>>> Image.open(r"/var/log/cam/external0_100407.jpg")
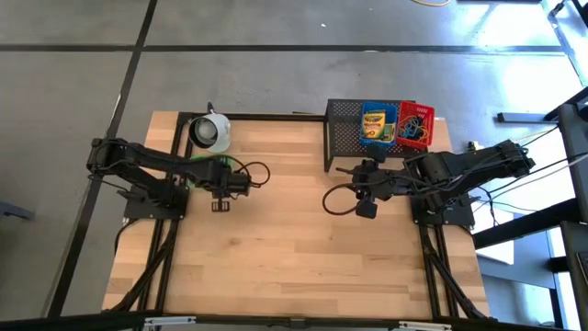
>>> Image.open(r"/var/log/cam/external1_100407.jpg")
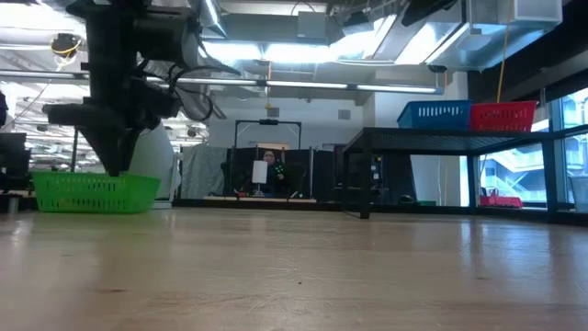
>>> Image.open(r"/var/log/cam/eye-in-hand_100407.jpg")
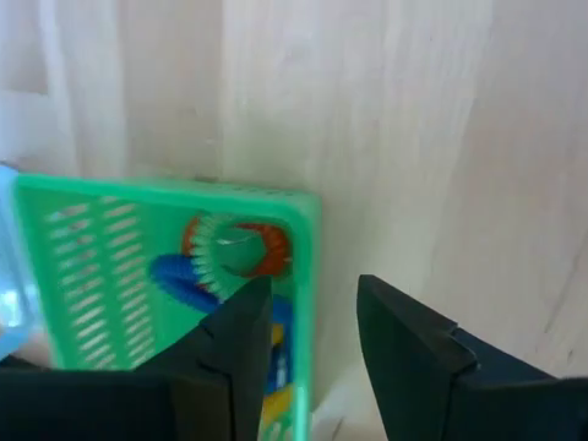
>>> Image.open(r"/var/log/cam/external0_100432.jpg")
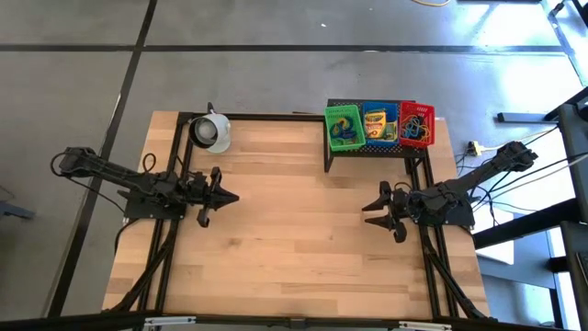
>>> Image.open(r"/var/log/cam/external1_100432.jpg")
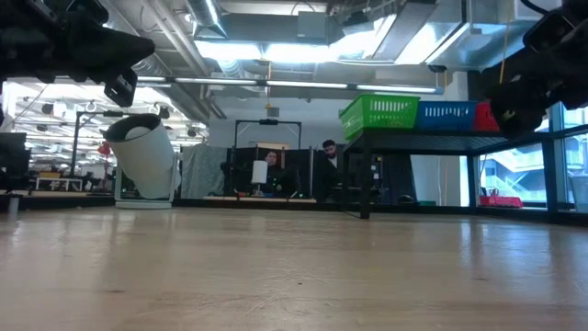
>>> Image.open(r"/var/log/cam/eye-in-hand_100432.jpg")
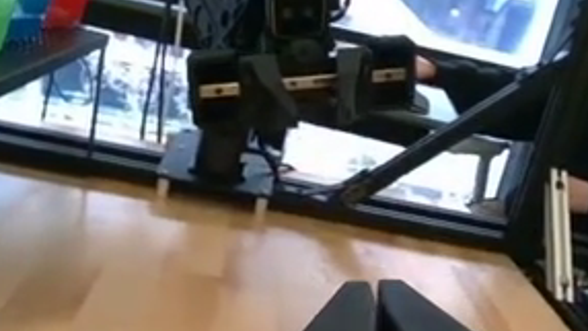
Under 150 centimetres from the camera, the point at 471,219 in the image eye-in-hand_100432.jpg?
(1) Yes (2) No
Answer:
(1) Yes
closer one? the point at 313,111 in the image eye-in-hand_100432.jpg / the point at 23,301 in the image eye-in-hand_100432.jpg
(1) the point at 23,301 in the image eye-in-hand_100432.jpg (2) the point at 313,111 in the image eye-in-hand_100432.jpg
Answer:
(1) the point at 23,301 in the image eye-in-hand_100432.jpg
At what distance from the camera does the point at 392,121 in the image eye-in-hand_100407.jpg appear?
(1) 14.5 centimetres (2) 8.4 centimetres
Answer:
(1) 14.5 centimetres
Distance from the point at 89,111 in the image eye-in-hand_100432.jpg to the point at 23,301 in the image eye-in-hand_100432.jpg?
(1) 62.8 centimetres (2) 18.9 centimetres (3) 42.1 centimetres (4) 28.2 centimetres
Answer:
(3) 42.1 centimetres
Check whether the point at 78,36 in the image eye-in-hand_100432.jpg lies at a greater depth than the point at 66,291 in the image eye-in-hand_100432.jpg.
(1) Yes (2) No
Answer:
(1) Yes
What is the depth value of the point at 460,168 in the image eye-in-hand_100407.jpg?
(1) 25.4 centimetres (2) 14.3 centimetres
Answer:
(2) 14.3 centimetres
